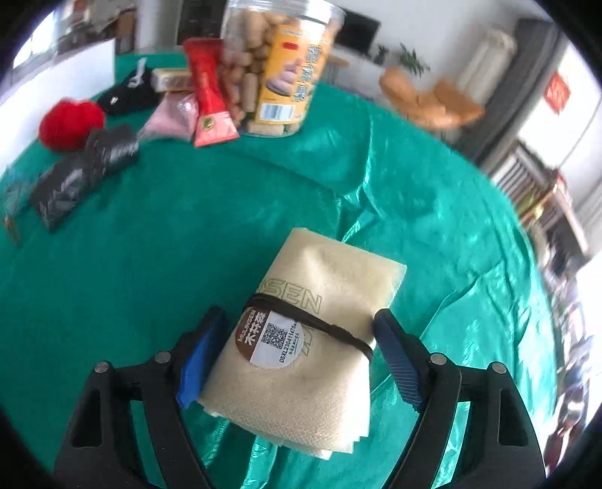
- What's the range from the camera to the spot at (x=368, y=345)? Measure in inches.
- about 3.9 inches
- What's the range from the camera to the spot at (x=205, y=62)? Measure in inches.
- about 6.3 inches
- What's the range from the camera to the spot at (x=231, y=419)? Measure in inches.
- about 2.7 inches
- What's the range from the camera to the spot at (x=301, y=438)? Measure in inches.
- about 2.6 inches
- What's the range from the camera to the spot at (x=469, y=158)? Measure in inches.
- about 70.2 inches
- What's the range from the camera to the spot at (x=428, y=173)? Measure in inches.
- about 11.4 inches
